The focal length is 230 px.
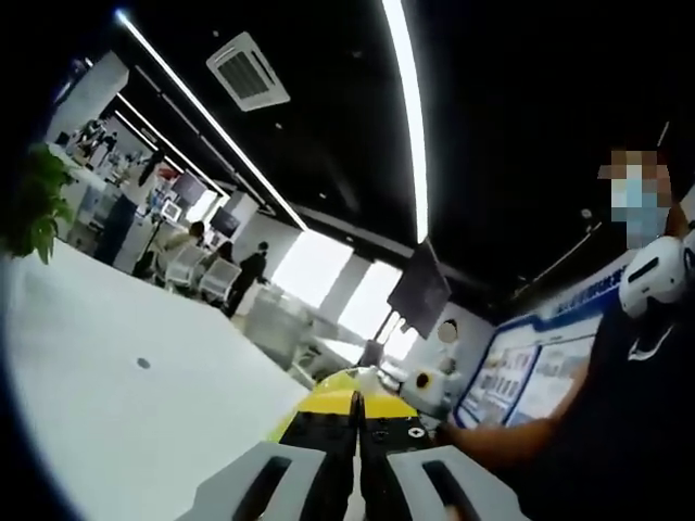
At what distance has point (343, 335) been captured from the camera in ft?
15.979

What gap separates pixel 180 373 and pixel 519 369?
3152 millimetres

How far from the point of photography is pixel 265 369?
87.1 centimetres

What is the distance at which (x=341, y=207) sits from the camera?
4.203m

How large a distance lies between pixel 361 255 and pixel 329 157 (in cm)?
291.2

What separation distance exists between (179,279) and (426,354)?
4386 millimetres

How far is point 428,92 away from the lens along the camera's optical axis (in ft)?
4.273

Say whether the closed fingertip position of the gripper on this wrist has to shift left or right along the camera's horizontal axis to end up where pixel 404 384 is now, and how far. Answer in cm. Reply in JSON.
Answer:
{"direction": "right", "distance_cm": 7.0}

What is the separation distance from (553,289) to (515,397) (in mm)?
1487

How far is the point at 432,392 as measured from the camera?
0.276 m

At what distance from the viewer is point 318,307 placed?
5.219 metres

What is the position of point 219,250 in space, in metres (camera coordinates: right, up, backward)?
(-1.996, 0.480, -2.839)

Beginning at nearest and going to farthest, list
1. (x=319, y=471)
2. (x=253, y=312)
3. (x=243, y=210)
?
1. (x=319, y=471)
2. (x=253, y=312)
3. (x=243, y=210)

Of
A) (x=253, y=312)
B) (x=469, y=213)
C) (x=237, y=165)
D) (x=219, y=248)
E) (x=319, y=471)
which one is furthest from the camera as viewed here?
(x=237, y=165)

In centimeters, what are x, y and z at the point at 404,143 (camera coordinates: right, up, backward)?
(47.5, 146.7, -205.9)

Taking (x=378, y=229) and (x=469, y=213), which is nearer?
(x=469, y=213)

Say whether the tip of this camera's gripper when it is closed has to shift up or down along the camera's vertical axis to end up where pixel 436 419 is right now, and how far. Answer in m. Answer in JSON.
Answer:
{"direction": "down", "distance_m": 0.143}

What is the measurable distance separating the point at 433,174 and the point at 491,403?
2.959 metres

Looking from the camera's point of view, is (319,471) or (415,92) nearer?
(319,471)

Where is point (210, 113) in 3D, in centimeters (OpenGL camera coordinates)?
(-227.4, 259.8, -219.9)

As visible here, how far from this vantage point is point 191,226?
207.9 centimetres

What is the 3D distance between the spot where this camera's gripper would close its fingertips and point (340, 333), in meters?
4.893

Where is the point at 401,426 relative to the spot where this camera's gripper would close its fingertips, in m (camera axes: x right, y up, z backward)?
(0.018, -0.001, 0.054)

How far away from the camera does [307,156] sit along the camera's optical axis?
9.825 ft

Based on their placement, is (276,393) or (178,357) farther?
(276,393)

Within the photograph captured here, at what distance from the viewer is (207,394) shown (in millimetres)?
459

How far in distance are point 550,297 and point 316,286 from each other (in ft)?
15.516
